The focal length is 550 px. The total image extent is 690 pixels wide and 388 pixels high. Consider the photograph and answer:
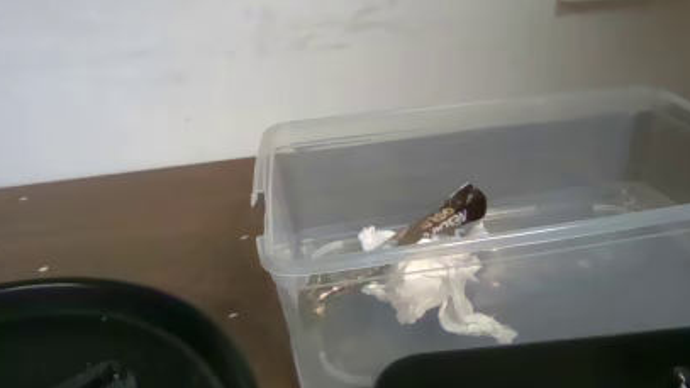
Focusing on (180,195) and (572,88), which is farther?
(572,88)

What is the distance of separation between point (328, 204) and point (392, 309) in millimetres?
170

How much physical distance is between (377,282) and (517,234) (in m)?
0.072

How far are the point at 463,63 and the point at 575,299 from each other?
0.365 m

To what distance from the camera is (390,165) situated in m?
0.440

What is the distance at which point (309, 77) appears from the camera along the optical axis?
1.956 feet

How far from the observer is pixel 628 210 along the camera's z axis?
0.456 m

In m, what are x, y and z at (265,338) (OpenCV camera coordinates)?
(-0.052, 0.095, 0.370)

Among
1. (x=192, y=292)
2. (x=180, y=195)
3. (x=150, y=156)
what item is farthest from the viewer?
(x=150, y=156)

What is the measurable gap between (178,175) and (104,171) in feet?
0.277

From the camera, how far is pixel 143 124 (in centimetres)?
60.1

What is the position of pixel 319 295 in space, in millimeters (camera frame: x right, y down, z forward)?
(-12, 50, 272)

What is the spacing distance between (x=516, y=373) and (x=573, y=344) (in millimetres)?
34

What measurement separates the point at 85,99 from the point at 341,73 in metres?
0.262

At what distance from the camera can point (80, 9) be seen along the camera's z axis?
543mm

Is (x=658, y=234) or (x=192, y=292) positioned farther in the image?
(x=192, y=292)

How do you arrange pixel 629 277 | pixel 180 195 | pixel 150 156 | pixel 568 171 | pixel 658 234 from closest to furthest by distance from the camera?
1. pixel 658 234
2. pixel 629 277
3. pixel 568 171
4. pixel 180 195
5. pixel 150 156

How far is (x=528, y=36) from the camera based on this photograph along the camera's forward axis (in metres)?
0.598

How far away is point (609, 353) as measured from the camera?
11.11 inches

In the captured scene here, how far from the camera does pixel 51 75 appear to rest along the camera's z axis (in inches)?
22.36

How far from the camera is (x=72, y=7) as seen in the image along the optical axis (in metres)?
0.541

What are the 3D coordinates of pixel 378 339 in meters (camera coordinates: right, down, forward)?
(0.020, 0.081, 0.306)

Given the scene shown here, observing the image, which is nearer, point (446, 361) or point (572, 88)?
point (446, 361)
